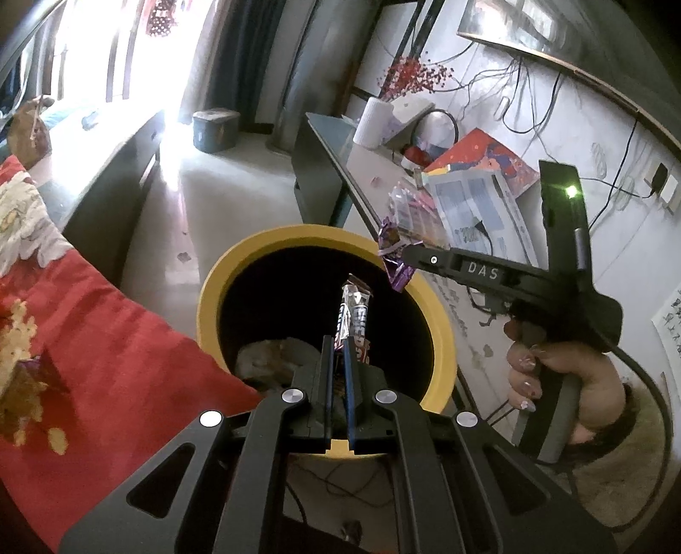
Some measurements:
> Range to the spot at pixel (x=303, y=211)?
116 cm
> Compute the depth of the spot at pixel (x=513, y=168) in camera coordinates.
58 cm
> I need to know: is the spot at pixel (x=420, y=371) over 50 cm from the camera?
No
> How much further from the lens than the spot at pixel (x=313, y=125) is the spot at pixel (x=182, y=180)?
22 cm
